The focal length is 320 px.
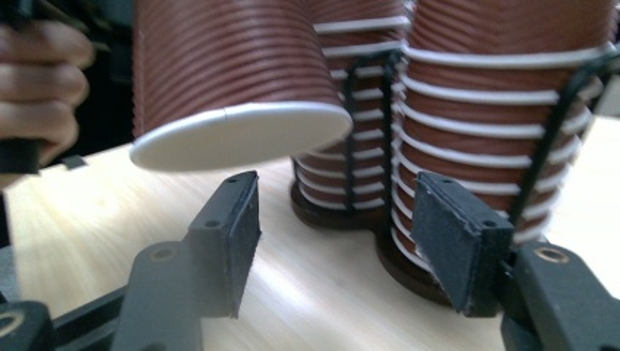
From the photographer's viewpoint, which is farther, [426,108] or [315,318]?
[315,318]

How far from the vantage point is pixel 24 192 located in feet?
1.149

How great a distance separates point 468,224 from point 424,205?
1.00 inches

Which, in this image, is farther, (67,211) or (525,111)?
(67,211)

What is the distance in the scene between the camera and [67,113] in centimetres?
15.3

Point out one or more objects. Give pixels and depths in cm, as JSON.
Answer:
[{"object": "stacks", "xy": [497, 110], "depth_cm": 13.3}, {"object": "held cup", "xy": [225, 79], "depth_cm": 10.1}]

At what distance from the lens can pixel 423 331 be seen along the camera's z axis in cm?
16.7

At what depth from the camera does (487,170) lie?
14.6 centimetres

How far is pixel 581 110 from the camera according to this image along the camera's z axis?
138mm

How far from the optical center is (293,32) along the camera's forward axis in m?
0.115

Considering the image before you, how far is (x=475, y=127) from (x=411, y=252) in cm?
8.7

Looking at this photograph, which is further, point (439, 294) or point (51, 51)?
point (439, 294)

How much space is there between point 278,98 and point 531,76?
0.101 metres

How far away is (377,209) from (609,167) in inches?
9.47

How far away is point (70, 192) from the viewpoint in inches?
13.48

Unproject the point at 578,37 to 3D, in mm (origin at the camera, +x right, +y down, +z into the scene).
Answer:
(100, -51, 118)

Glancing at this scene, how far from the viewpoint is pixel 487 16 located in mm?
122

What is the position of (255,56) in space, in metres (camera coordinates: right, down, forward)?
(-0.018, -0.039, 0.104)
